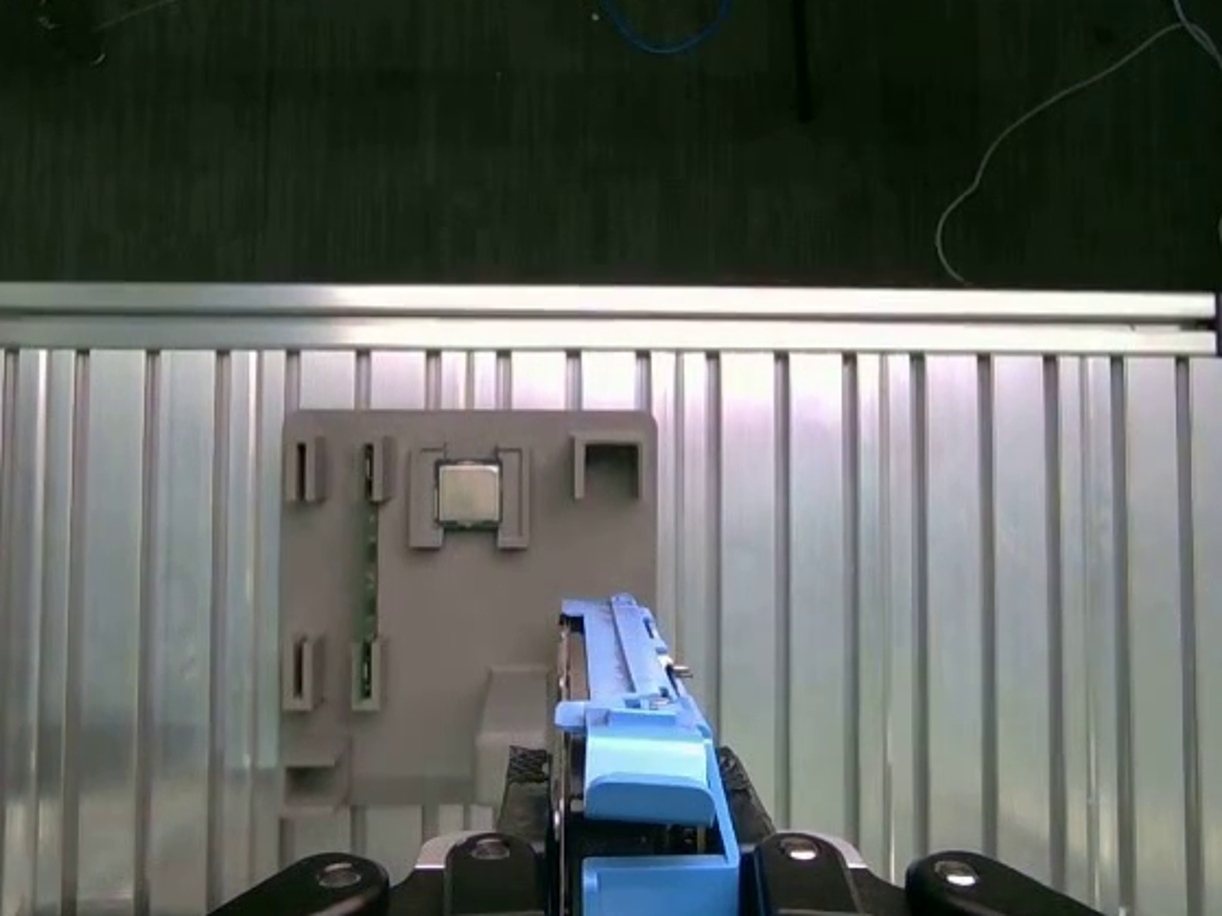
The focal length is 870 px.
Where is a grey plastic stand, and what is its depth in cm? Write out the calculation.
Pixel: (440, 530)
Endpoints: (467, 414), (467, 803)
Size in pixels = 803 - 414 = 389 px
Physical size ≈ 21.4 cm
Depth = focal length × physical size / size in pixels = 870 × 21.4 / 389 = 47.9 cm
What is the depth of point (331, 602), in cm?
47.2
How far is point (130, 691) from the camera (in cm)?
47.5
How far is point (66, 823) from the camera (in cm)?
47.1
